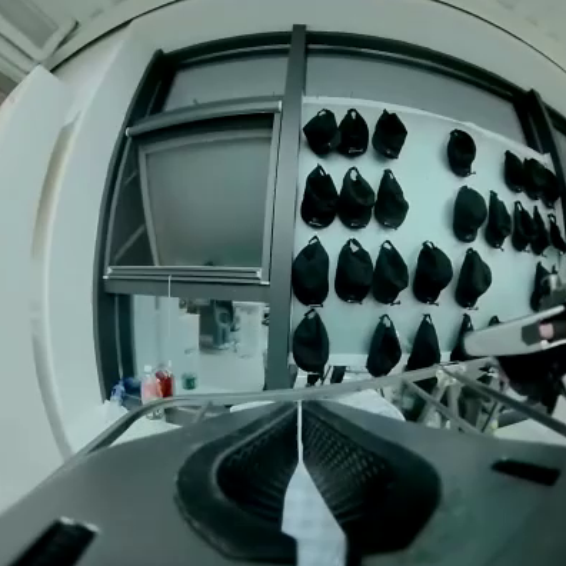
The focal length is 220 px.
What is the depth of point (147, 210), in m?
1.056
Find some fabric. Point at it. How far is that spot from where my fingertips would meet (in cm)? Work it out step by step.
Where the fingertips would meet: pixel (308, 392), depth ≈ 11.0 cm
Fabric: pixel (310, 265), depth ≈ 77.2 cm
Forward = object depth - fingertip depth = 77.2 - 11.0 = 66.2 cm
Right of the fingertips ≈ 5.3 cm
Down from the fingertips ≈ -15.7 cm
Straight-line distance = sqrt(forward^2 + right^2 + down^2) = sqrt(66.2^2 + 5.3^2 + (-15.7)^2) = 68.2 cm
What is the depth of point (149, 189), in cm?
101.7
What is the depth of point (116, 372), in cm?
93.5
